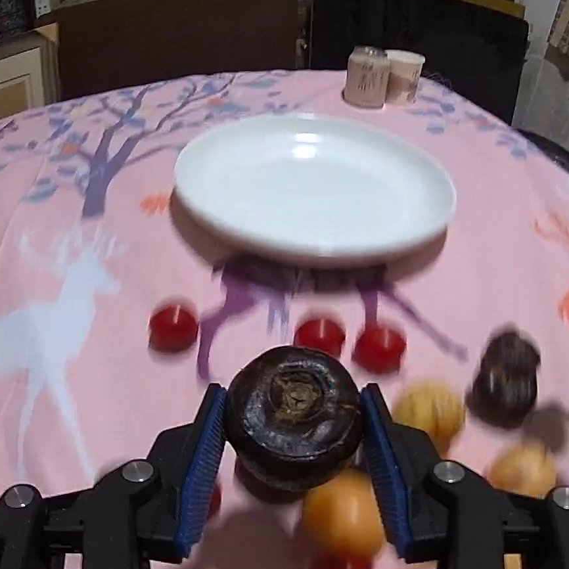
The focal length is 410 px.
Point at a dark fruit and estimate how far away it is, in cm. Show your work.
Pixel: (292, 407)
Opposite edges: (235, 452), (353, 382)
Size in the image = sqrt((353 - 235)^2 + (452 - 382)^2) = 137 px
Physical size: about 3.9 cm
Distance from the camera = focal length * physical size / size in the image = 410 * 3.9 / 137 = 11.7 cm
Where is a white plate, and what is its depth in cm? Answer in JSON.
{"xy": [299, 188], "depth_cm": 37.7}
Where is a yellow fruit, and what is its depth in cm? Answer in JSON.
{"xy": [430, 407], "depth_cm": 18.9}
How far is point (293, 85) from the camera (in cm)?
61.6
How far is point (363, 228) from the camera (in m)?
0.339
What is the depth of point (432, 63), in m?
1.303
